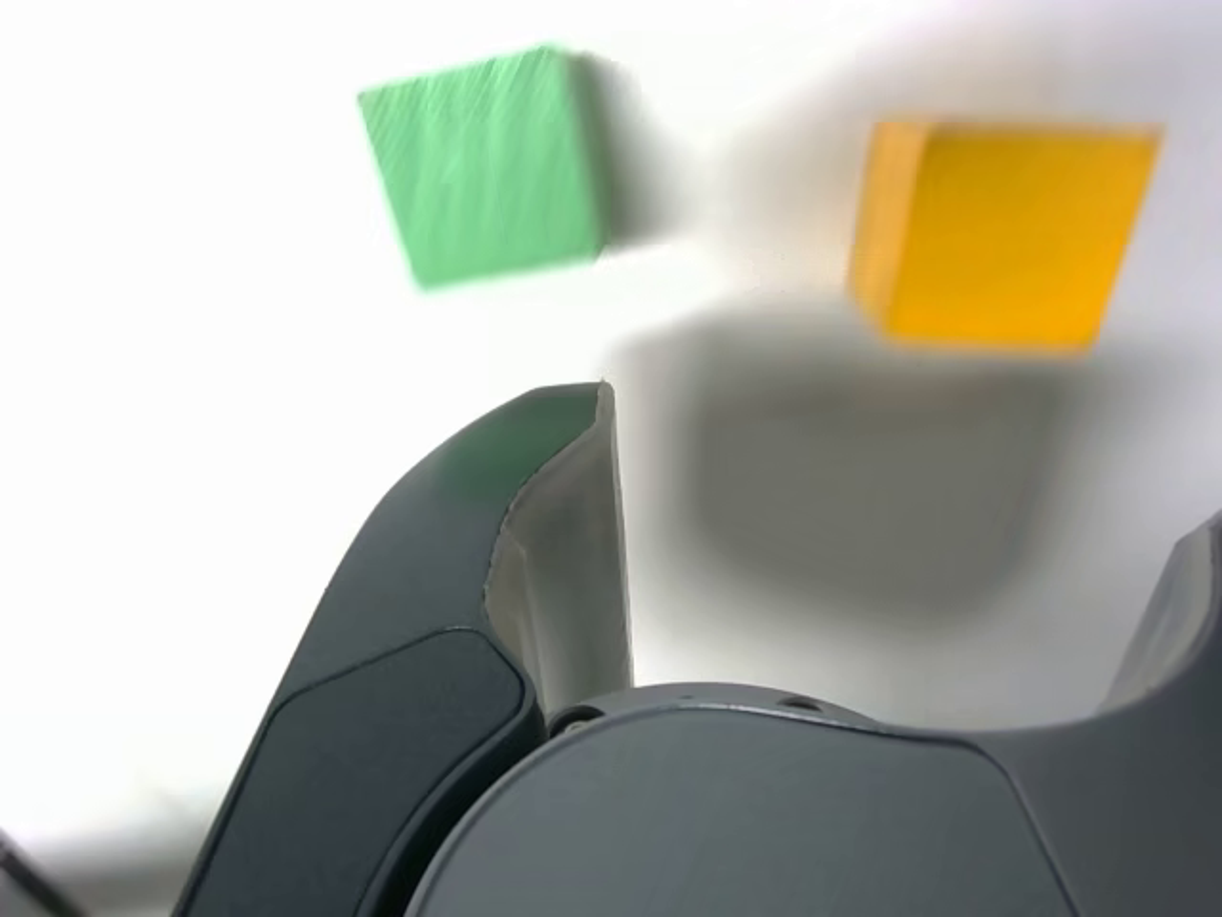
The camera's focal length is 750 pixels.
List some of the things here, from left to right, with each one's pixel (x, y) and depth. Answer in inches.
- green cube: [487, 169], 5.5 in
- orange cube: [976, 235], 5.4 in

